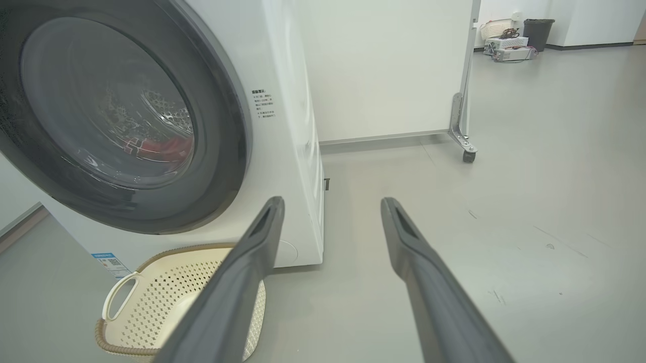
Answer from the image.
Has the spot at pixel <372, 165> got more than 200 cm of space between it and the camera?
no

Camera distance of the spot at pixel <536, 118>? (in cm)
111.5

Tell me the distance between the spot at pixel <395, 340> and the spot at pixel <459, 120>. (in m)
0.867

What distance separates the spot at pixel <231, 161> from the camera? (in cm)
39.9

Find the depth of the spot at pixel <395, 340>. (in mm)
471

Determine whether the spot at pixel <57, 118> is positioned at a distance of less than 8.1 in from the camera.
no

